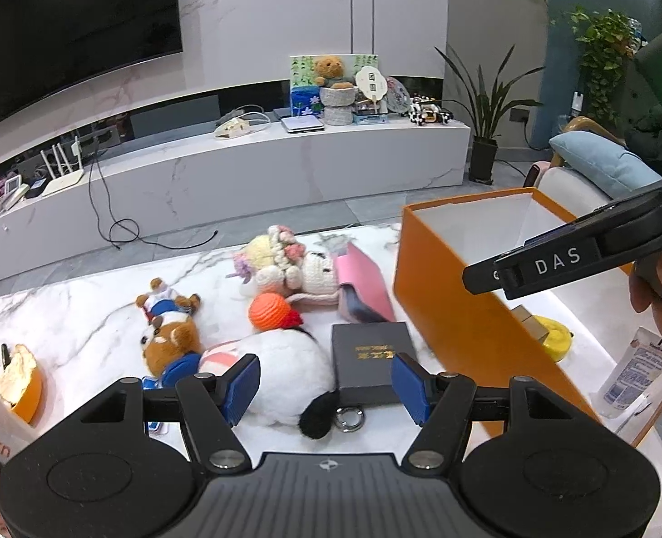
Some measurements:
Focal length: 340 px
<question>What's the camera depth reading for the point at [185, 412]?</question>
<answer>7.5 centimeters</answer>
<question>Report the depth value at the point at [77, 158].</question>
<answer>107.9 centimeters</answer>
<question>What's the straight distance from the point at [183, 246] over to the point at [77, 158]?</question>
<answer>65.3 centimeters</answer>
<question>Can you estimate how far the point at [404, 288] is from the point at [185, 412]?</question>
<answer>31.2 centimeters</answer>
